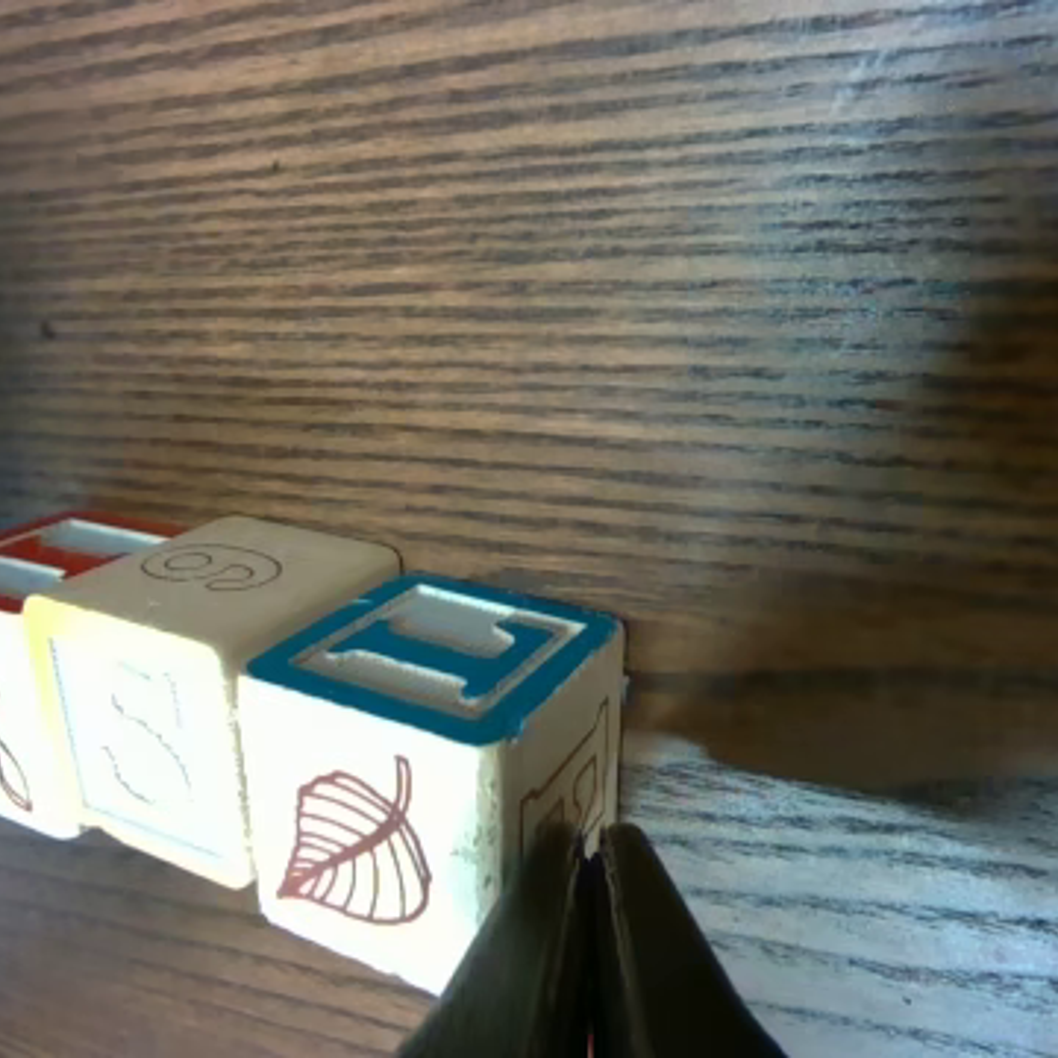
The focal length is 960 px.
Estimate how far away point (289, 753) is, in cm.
9.0
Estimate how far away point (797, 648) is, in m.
0.099
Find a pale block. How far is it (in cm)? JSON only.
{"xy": [433, 706], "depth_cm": 8.6}
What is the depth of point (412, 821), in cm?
8.5
